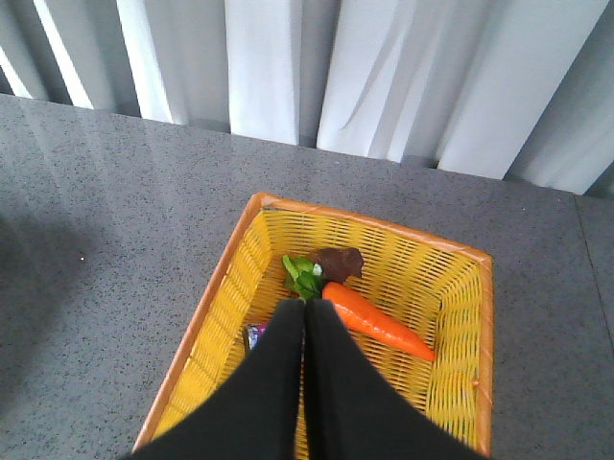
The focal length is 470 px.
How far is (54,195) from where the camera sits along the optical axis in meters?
0.61

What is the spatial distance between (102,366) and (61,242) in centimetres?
17.1

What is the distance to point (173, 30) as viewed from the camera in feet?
2.02

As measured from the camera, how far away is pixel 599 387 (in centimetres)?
52.4

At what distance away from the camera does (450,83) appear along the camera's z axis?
60.9cm

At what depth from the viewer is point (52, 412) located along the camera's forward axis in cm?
45.7

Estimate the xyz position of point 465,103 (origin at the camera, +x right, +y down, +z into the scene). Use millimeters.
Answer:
(205, -146, 601)

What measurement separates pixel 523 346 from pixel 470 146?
26.8 cm

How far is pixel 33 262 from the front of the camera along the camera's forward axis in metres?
0.55

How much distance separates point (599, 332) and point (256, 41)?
538 mm

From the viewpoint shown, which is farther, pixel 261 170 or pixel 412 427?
pixel 261 170

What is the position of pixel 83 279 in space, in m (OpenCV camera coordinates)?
(-0.252, 0.069, 0.545)

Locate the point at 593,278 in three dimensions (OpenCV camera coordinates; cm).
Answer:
(37.0, 7.6, 61.0)

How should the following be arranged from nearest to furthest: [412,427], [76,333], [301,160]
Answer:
1. [412,427]
2. [76,333]
3. [301,160]

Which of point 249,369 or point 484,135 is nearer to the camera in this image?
point 249,369

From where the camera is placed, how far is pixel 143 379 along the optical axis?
482 mm

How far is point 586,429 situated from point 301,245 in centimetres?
35.8

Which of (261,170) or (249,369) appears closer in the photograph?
(249,369)

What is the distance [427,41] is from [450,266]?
25.7 centimetres

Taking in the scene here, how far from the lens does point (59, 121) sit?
0.69 meters

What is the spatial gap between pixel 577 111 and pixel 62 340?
0.65 meters

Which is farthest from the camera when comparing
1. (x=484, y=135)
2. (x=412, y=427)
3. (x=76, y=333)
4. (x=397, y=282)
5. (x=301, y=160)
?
(x=301, y=160)

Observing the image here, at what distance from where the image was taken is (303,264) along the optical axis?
0.52 metres
